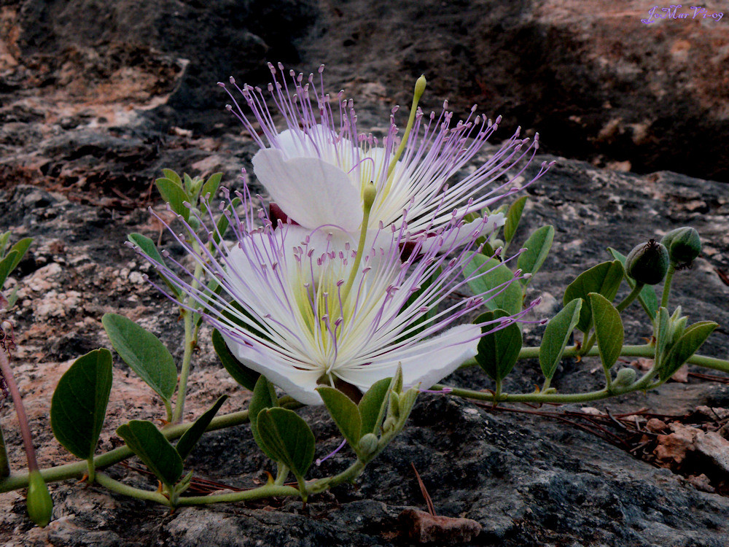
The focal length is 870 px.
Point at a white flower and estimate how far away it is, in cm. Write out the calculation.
Position in the image: (334, 303)
Endpoints: (148, 259), (498, 326)
Apparent span = sqrt((498 - 148)**2 + (326 - 259)**2) = 356 px
Real span ~ 6.2 cm
Distance from the camera = focal length * real span / apparent span = 870 * 6.2 / 356 = 15.2 cm
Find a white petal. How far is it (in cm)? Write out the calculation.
Position in the image: (420, 359)
Endpoints: (342, 378), (477, 342)
Apparent span = sqrt((477 - 342)**2 + (378 - 342)**2) = 140 px
Real span ~ 2.3 cm
Distance from the camera = focal length * real span / apparent span = 870 * 2.3 / 140 = 14.3 cm
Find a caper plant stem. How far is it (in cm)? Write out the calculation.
Position in the image: (187, 345)
Endpoints: (178, 422), (196, 241)
Apparent span = sqrt((196 - 178)**2 + (422 - 241)**2) = 182 px
Real span ~ 3.8 cm
Distance from the camera = focal length * real span / apparent span = 870 * 3.8 / 182 = 18.2 cm
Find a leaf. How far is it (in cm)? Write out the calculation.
Position in the image: (82, 402)
Endpoints: (71, 452), (94, 350)
Apparent span = sqrt((94 - 71)**2 + (452 - 350)**2) = 105 px
Real span ~ 1.7 cm
Distance from the camera = focal length * real span / apparent span = 870 * 1.7 / 105 = 14.1 cm
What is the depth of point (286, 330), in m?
0.15
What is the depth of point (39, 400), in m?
0.18
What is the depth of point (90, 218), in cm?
25.0
